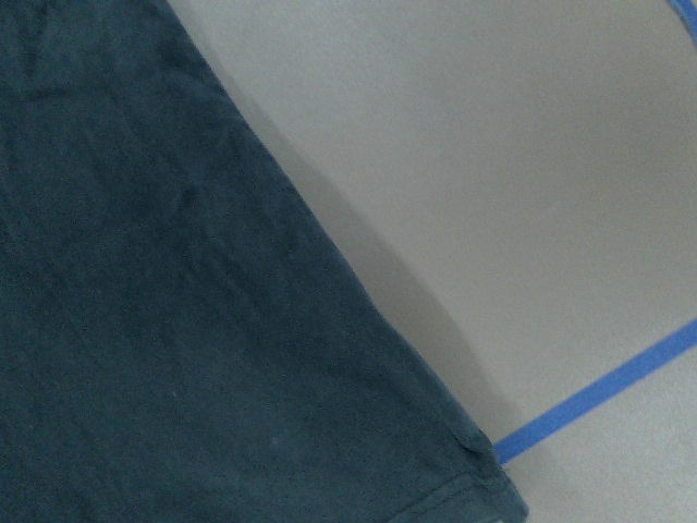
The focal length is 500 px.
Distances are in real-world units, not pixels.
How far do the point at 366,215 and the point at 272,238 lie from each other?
45 millimetres

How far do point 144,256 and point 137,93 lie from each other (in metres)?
0.079

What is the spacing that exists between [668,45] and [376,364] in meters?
0.188

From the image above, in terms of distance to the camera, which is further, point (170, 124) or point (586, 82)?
point (170, 124)

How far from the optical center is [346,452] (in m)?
0.234

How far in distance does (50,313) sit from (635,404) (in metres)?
0.281

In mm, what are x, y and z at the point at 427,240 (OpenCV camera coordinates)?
(36, -9, 231)

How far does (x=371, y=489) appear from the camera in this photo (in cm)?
23.4

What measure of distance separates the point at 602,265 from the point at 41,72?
28.2 centimetres

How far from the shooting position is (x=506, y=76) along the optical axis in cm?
22.4

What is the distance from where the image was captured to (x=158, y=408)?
24.5 centimetres

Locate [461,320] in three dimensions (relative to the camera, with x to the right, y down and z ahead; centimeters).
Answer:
(5.1, 2.8, 23.1)

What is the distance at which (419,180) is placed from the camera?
230mm

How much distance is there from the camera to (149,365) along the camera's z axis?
24.6 cm

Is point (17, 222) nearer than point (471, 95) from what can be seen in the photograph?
No

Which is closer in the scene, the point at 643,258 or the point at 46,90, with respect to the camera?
the point at 643,258

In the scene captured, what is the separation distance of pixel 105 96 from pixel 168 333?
0.120 meters

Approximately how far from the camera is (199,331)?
0.792ft

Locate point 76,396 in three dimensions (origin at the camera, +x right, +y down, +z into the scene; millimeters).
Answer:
(-136, 68, 251)

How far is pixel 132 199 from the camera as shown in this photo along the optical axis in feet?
0.800

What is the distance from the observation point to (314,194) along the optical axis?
236 millimetres
